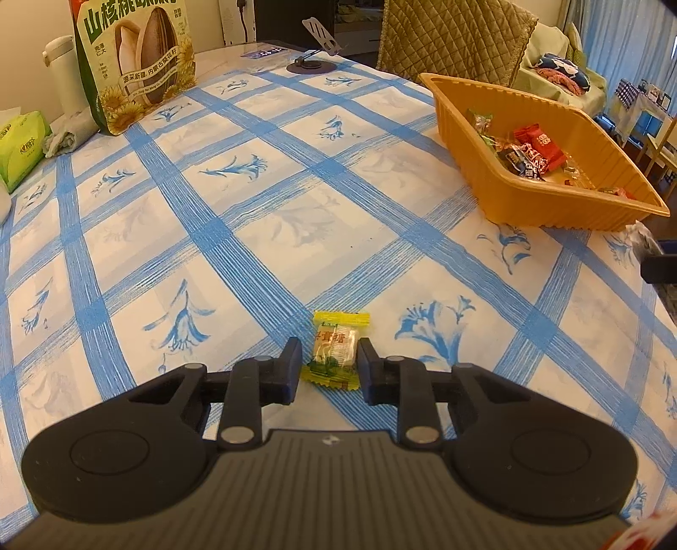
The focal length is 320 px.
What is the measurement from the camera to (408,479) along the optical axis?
4.7 centimetres

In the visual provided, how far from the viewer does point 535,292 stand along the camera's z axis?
20.1 centimetres

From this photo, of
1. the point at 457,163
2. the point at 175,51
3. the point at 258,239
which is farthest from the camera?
the point at 175,51

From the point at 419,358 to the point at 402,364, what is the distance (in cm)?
8.4

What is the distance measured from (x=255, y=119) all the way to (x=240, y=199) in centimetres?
15.0

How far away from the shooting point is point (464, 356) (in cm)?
17.4

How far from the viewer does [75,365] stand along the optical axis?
0.524 feet

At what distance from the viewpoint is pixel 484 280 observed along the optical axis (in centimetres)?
20.7

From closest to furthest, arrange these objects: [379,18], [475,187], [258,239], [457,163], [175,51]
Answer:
[258,239], [475,187], [457,163], [175,51], [379,18]

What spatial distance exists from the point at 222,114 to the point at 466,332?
1.212 ft

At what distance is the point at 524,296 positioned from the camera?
198mm

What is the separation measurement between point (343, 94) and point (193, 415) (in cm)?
42.2

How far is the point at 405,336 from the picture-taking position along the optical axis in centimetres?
18.2

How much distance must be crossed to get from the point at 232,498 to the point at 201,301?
0.169 meters

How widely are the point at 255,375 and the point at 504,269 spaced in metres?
0.200

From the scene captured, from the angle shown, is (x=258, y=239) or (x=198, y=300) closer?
(x=198, y=300)

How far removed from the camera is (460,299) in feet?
0.648

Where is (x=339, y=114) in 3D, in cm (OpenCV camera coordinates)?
(1.1, -18.3, 34.8)

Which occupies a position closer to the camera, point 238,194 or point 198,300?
point 198,300

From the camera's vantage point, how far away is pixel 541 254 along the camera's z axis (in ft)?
0.732

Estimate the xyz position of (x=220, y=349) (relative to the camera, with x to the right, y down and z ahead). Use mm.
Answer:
(-65, 48, 176)

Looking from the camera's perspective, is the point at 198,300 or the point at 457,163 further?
the point at 457,163

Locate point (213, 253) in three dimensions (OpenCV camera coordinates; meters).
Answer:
(-0.084, -0.010, 0.219)
